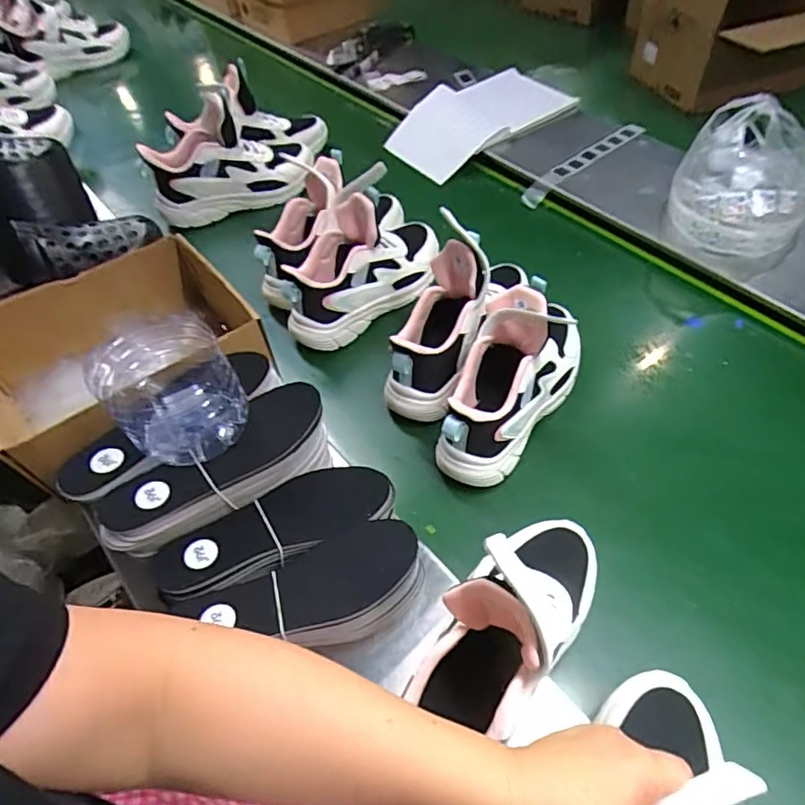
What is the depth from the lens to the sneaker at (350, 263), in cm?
72.9
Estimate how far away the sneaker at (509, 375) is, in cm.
59.0
